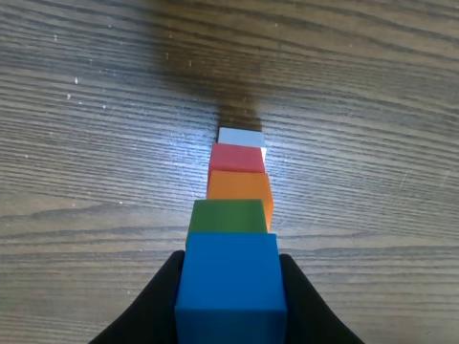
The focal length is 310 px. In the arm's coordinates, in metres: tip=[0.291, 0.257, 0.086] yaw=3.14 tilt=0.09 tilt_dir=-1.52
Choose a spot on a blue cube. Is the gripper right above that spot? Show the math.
Blue cube: at (229, 286)
Going straight down, the gripper lands at: (232, 157)
Gap right in the image ≈ 0.001 m
Gap up in the image ≈ 0.013 m (as if seen from straight overhead; perspective puts the point's pixel below the landing spot)
Image right, in the arm's axes = (cos(yaw), sin(yaw)) = (cos(3.14), sin(3.14)) = (-1.000, 0.002)
Image up, in the arm's axes = (-sin(yaw), cos(yaw)) = (-0.002, -1.000)
Move = gap right × image right + gap up × image up = 0.001 × (-1.000, 0.002) + 0.013 × (-0.002, -1.000) = (-0.001, -0.013) m
Target = tip + move = (0.291, 0.257) + (-0.001, -0.013) = (0.290, 0.244) m
Distance to move = √((-0.001)² + (-0.013)²) = 0.013 m
Lined up (within 0.02 m)? 0.013 < 0.02, so yes
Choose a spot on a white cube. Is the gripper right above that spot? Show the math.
White cube: at (241, 137)
Going straight down, the gripper lands at: (232, 157)
Gap right in the image ≈ 0.005 m
Gap up in the image ≈ 0.017 m
Image right, in the arm's axes = (cos(yaw), sin(yaw)) = (cos(3.14), sin(3.14)) = (-1.000, 0.002)
Image up, in the arm's axes = (-sin(yaw), cos(yaw)) = (-0.002, -1.000)
Move = gap right × image right + gap up × image up = 0.005 × (-1.000, 0.002) + 0.017 × (-0.002, -1.000) = (-0.005, -0.017) m
Target = tip + move = (0.291, 0.257) + (-0.005, -0.017) = (0.286, 0.240) m
Distance to move = √((-0.005)² + (-0.017)²) = 0.018 m
Lined up (within 0.02 m)? 0.018 < 0.02, so yes
